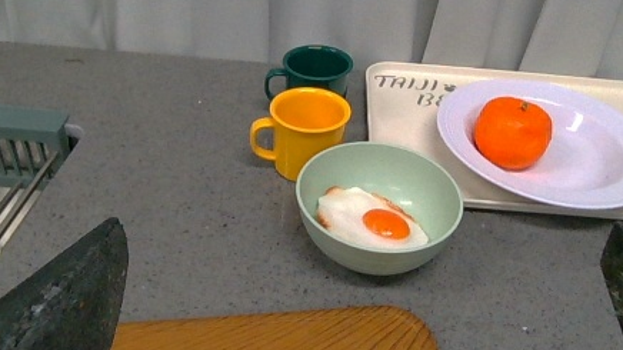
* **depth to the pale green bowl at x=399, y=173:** 516 mm
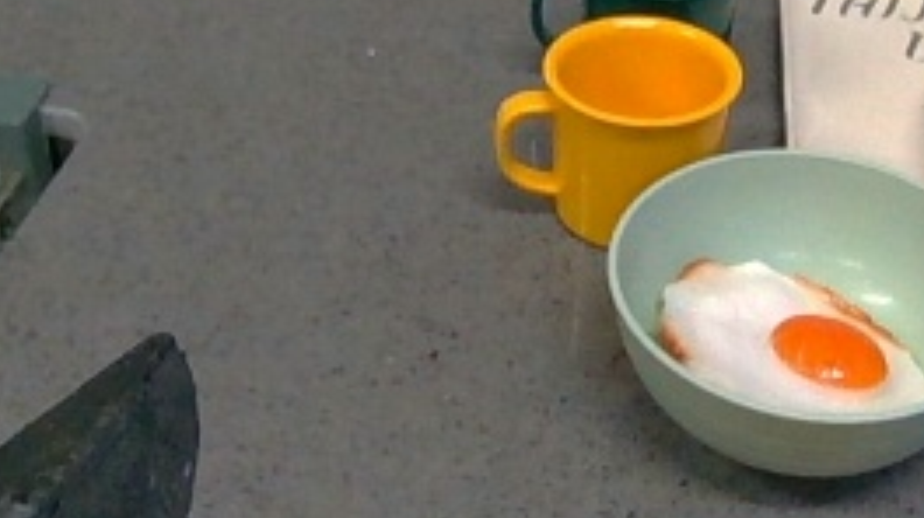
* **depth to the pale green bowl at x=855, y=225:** 515 mm
